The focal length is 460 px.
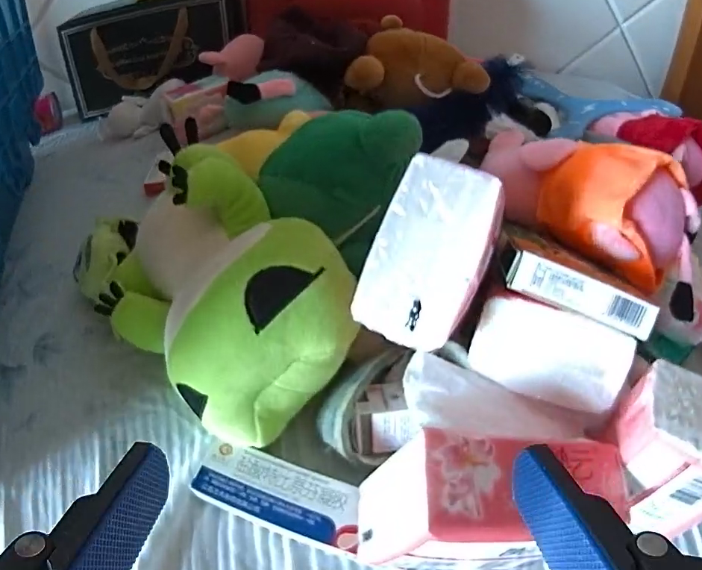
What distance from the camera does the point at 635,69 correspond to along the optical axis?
84.5 centimetres

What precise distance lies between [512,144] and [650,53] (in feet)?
2.84

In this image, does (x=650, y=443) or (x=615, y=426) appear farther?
(x=615, y=426)

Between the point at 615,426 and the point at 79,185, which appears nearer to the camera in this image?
the point at 615,426

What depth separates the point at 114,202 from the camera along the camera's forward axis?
476 mm

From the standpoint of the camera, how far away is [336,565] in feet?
0.76

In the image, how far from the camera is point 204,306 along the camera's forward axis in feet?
0.75

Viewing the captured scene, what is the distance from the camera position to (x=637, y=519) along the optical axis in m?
0.20

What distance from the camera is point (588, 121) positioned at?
0.50 metres

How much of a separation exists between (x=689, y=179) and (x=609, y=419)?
36.9 centimetres

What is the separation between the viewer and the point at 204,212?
0.28 metres

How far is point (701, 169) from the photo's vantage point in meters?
0.41

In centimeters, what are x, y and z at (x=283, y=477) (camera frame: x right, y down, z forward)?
(-3.9, 11.1, 24.7)

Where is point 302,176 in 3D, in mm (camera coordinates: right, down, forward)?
(-33, -75, 311)

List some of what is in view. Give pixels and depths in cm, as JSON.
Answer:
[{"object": "green frog plush", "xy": [239, 331], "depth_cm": 22.4}, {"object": "pink tissue pack", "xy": [441, 503], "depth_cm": 15.5}]

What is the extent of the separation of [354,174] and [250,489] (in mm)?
209

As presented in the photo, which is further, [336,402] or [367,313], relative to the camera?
[336,402]

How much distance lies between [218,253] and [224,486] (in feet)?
0.44
